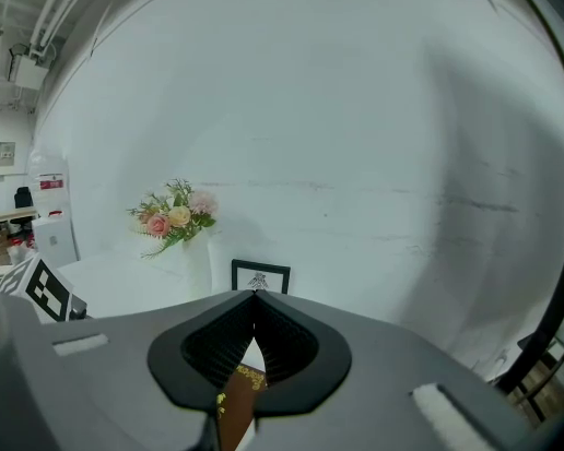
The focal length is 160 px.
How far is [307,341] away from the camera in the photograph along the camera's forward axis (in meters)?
0.068

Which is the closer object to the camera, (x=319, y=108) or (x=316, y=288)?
(x=319, y=108)

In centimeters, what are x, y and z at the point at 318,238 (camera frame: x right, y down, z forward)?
(8.5, 3.0, 38.4)

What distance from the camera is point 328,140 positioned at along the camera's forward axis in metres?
0.333

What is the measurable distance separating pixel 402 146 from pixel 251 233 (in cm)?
40.7

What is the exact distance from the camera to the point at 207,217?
1.146ft

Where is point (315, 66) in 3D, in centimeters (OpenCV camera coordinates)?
(9.4, -37.2, 29.3)

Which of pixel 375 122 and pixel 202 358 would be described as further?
pixel 375 122

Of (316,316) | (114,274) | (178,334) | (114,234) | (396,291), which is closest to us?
(178,334)

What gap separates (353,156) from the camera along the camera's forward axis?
33.4cm

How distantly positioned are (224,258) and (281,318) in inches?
15.04

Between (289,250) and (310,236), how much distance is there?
62mm

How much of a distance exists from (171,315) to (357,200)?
376mm

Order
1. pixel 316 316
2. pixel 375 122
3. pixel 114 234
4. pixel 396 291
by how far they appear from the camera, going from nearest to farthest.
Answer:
pixel 316 316 → pixel 375 122 → pixel 396 291 → pixel 114 234

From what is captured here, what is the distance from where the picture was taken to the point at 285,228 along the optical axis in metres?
0.389

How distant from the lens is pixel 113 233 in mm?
505

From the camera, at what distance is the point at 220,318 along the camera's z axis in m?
0.074

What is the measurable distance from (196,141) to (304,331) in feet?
1.541

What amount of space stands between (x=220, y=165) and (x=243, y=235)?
18.7 centimetres

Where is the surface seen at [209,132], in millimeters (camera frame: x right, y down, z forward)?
(-183, -240, 360)

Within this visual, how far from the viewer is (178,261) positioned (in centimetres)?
46.3

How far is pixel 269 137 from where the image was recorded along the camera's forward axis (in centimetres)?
34.7
